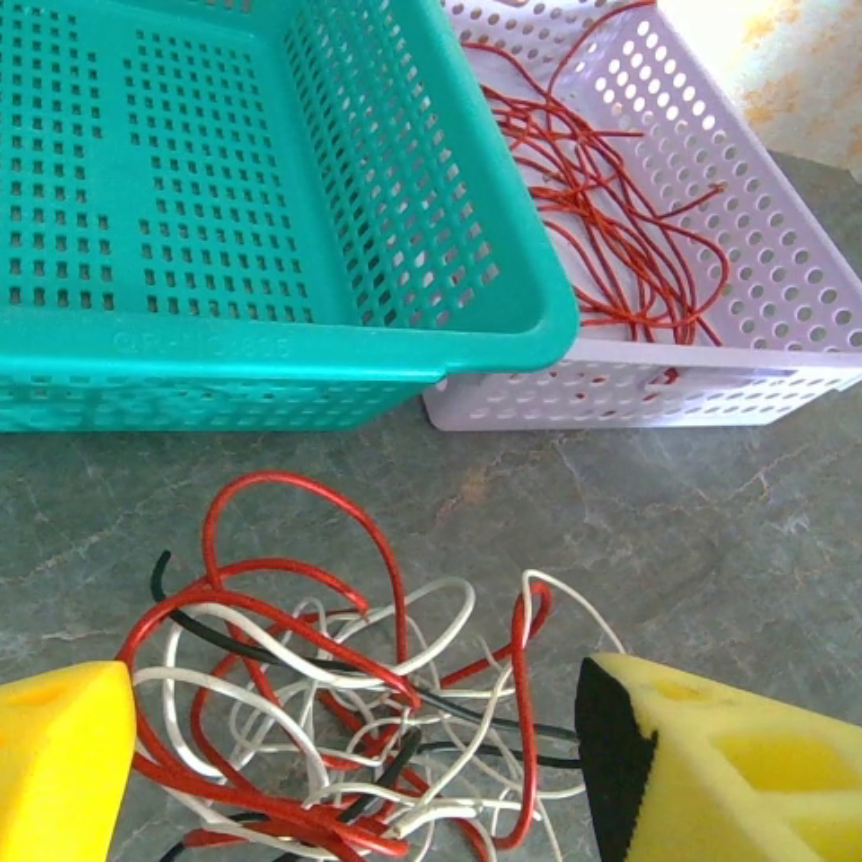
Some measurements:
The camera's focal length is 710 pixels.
To grab the white basket at x=803, y=331, should the gripper move toward the left or right side of the image?

Right.

The teal basket at x=65, y=214 sits toward which compass direction, west or east, if this photo was taken with the camera level and looking north?

West.

